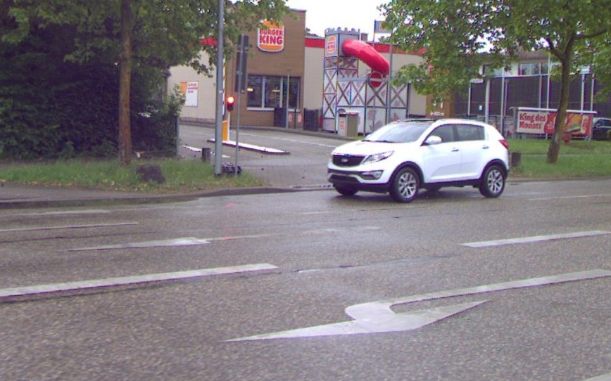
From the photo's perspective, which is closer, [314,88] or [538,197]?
[538,197]

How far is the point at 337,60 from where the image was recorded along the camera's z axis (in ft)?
116

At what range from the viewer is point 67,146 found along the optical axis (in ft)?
61.6

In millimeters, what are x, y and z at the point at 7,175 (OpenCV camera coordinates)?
(-6422, -272, 14223)

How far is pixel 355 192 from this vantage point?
46.5 ft

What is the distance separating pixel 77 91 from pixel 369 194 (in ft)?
31.6

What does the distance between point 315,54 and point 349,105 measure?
26.6ft

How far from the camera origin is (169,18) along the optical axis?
16667 millimetres

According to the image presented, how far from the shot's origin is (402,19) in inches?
957

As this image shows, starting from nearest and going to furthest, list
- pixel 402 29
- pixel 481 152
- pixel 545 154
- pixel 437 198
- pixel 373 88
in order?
pixel 437 198 < pixel 481 152 < pixel 402 29 < pixel 545 154 < pixel 373 88

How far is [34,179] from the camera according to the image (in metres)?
13.9

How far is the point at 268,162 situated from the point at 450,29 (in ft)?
26.8

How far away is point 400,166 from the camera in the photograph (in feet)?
47.9

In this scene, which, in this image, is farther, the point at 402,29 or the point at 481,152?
the point at 402,29

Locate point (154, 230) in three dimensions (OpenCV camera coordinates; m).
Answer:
(-1.95, 0.50, 8.85)

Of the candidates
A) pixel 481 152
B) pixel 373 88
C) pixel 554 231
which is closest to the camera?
pixel 554 231

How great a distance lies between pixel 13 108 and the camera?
58.4 ft

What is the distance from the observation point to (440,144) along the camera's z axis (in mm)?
14967

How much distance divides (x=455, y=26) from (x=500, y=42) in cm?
164

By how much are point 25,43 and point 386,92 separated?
16194mm

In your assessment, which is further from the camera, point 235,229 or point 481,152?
point 481,152

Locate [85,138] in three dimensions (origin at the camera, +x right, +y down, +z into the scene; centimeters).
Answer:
(-634, -139, 1930)

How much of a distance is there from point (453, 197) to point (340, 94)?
2146 centimetres
